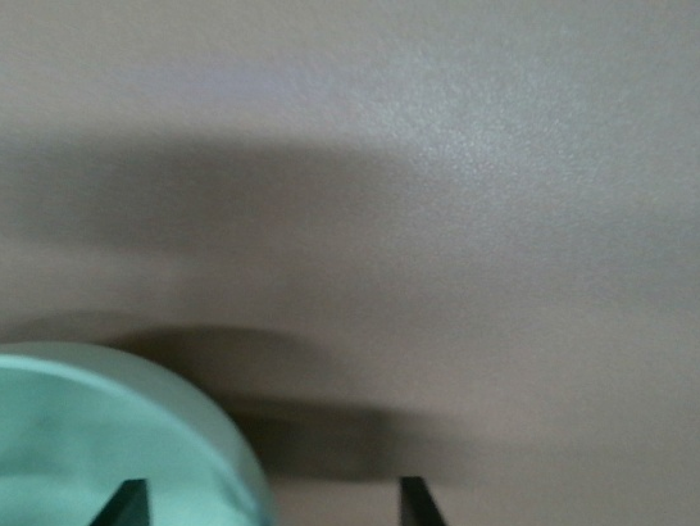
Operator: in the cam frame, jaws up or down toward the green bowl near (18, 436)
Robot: Up
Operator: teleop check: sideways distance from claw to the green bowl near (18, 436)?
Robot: Left 9.2 centimeters
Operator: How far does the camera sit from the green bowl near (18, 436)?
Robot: Roughly 17.5 centimeters
